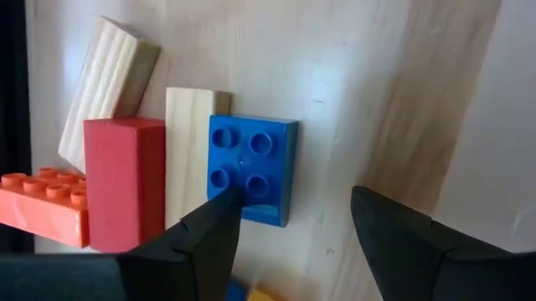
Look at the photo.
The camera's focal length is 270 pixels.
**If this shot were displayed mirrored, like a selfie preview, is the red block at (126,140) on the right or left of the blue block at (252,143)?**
right

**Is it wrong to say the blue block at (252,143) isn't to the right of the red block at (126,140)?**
yes

